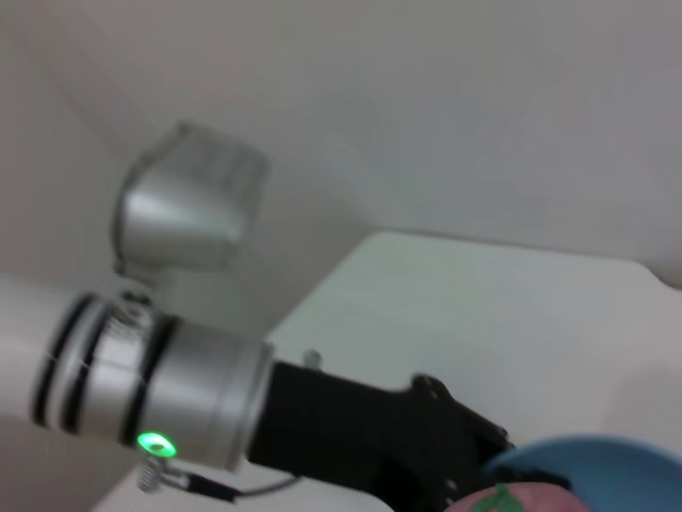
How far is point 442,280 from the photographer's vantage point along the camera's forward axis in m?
0.64

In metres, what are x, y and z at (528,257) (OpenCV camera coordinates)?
(0.164, 0.000, 0.591)

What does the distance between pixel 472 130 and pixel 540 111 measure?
7.1 cm

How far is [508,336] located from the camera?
52.6 cm

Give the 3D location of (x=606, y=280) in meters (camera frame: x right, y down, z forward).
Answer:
(0.205, 0.018, 0.516)

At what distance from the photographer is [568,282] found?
53.8cm

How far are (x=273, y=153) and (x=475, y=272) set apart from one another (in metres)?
0.28

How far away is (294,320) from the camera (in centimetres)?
74.7

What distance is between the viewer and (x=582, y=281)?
0.53 metres

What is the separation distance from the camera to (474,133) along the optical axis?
1.706 feet

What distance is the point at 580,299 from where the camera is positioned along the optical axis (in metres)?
0.52

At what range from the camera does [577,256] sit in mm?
555

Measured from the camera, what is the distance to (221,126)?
0.78m

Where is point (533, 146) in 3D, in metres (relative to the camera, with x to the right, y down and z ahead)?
(0.140, -0.084, 0.491)
